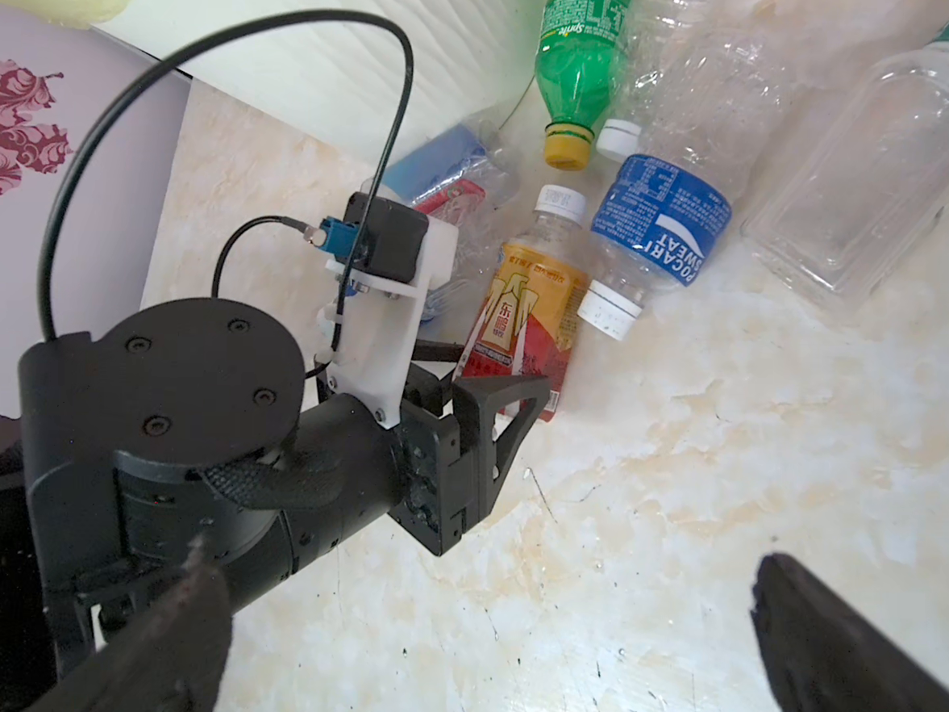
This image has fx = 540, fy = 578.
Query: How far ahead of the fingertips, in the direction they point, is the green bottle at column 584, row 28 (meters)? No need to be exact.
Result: 0.30
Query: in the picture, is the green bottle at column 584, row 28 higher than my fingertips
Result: yes
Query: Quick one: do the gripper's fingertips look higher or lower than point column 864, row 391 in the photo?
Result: lower
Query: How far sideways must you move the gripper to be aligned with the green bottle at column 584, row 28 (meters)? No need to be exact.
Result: 0.06 to the right
